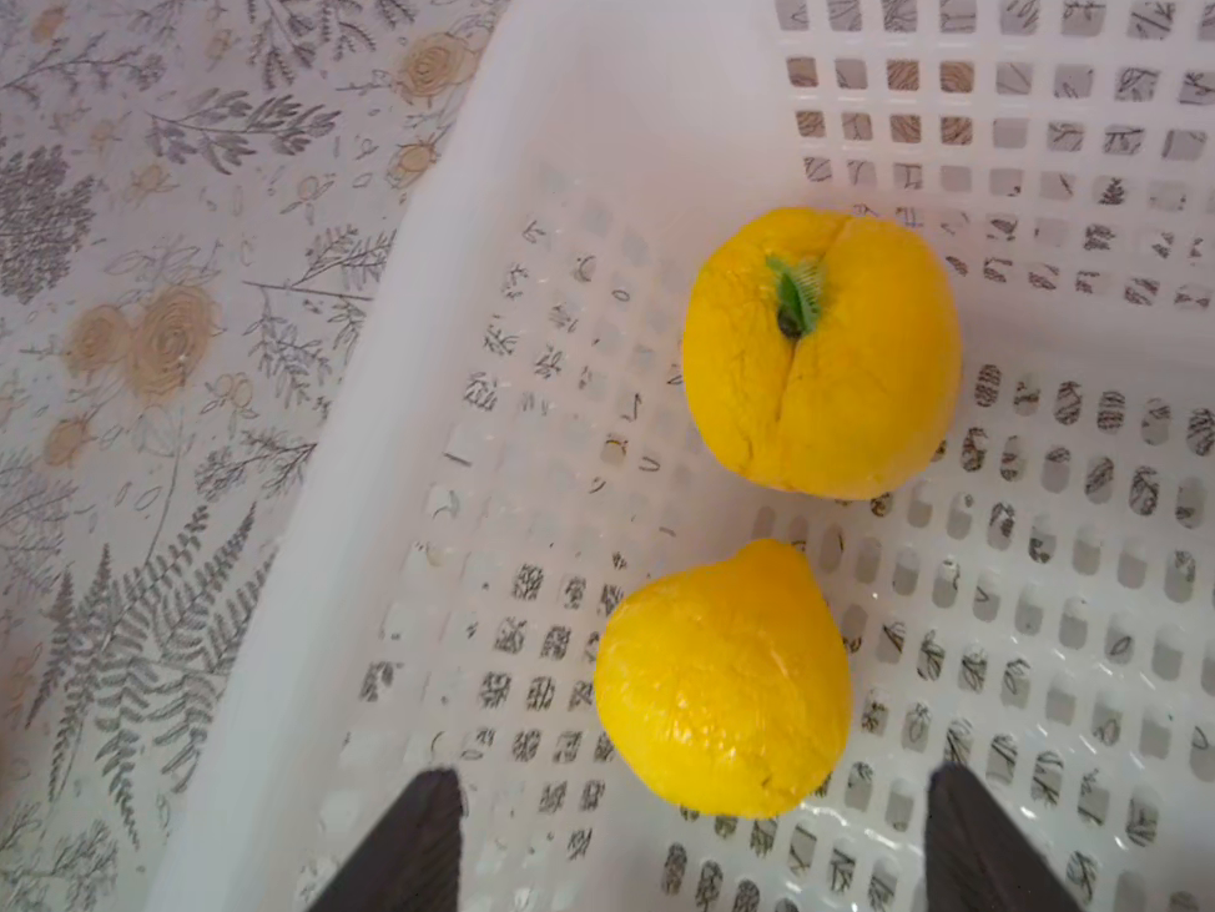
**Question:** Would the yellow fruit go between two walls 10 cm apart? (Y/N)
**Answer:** Y

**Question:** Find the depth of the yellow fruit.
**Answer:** about 16.6 cm

